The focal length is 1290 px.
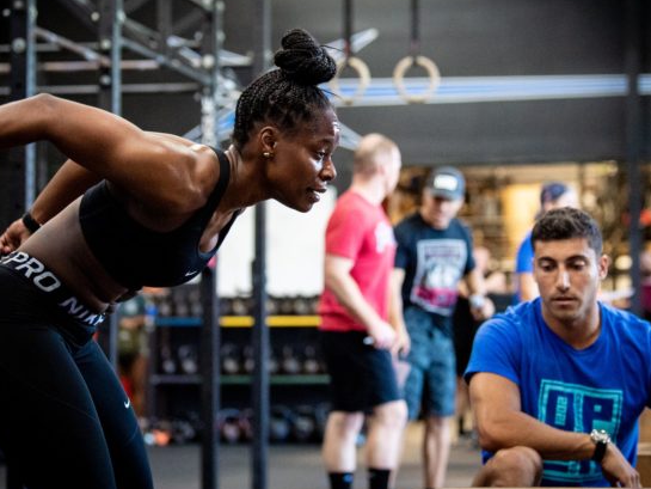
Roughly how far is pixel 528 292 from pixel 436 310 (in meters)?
0.45

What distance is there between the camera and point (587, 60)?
10.9 m

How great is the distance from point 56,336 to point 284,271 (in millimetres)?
9622

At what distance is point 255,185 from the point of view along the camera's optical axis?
7.78 ft

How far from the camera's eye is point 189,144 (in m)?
2.33

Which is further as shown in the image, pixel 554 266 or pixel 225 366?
pixel 225 366

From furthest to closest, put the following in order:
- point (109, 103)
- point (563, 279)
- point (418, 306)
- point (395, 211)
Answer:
point (395, 211) → point (418, 306) → point (109, 103) → point (563, 279)

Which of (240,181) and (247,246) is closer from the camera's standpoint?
(240,181)

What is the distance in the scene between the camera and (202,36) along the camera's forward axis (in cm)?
631

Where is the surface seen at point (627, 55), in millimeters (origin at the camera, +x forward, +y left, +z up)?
(10668, -2501, 1562)

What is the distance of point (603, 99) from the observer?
10810mm

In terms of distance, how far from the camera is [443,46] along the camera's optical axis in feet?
36.5

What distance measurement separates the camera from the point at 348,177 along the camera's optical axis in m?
11.1

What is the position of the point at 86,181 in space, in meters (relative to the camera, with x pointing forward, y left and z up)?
(2.58, 0.48, 0.13)

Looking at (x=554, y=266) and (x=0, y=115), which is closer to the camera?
(x=0, y=115)

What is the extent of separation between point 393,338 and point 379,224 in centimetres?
49

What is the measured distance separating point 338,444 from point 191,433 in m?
5.59

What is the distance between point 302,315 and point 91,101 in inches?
190

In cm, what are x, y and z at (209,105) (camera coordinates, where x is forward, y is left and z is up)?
(607, 55, 65)

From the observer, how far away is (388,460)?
16.9ft

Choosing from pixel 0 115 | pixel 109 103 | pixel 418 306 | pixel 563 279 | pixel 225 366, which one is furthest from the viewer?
pixel 225 366

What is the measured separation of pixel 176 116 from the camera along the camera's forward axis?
5.73 metres

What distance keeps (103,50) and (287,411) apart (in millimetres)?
6123
